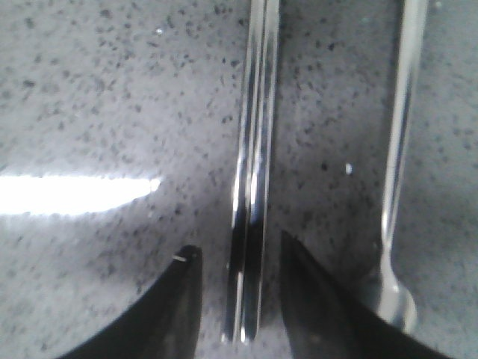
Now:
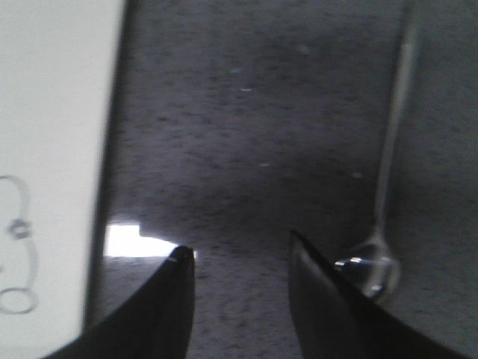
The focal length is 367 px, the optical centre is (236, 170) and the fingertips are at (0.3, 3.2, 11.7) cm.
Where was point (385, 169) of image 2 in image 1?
[394, 158]
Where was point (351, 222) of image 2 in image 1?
[343, 241]
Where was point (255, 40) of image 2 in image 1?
out of view
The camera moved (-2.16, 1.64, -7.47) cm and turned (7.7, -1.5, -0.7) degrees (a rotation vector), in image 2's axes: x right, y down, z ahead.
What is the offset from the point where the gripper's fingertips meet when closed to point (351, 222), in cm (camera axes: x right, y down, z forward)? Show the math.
In image 1: (343, 241)
Lens distortion: small
With the camera's turn undone = (343, 241) rotated by (-7.7, 1.5, 0.7) degrees = (356, 296)
Shift in y = 296 - 222 = 74 px
Pixels from centre = 296 - 170 = 126 px
Depth = (focal length * move down - pixels from centre * move ahead) / shift = (367 * 1.64 - 126 * (-7.47)) / 74 = (601.88 - (-941.22)) / 74 = 1543.1 / 74 = 20.9 cm
Right of the camera = (x - centre x) * depth / focal length = (351 - 236) * 20.9 / 367 = 6.5 cm
Down from the camera = (y - centre y) * depth / focal length = (222 - 170) * 20.9 / 367 = 3.0 cm
From the fingertips = (right, down, depth) - fingertips = (6.5, 3.0, 20.9) - (0.3, 3.2, 11.7) = (6.2, -0.2, 9.2) cm
Would the fingertips close on that exact spot? no
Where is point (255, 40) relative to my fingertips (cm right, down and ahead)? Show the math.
In image 1: out of view, so can't triangulate
Depth by eye: about 20.4 cm
Right of the camera = (x - centre x) * depth / focal length = (255 - 236) * 20.4 / 367 = 1.1 cm
Down from the camera = (y - centre y) * depth / focal length = (40 - 170) * 20.4 / 367 = -7.2 cm
From the fingertips = (right, down, depth) - fingertips = (1.1, -7.2, 20.4) - (0.3, 3.2, 11.7) = (0.8, -10.4, 8.7) cm
Would the fingertips close on that exact spot? no
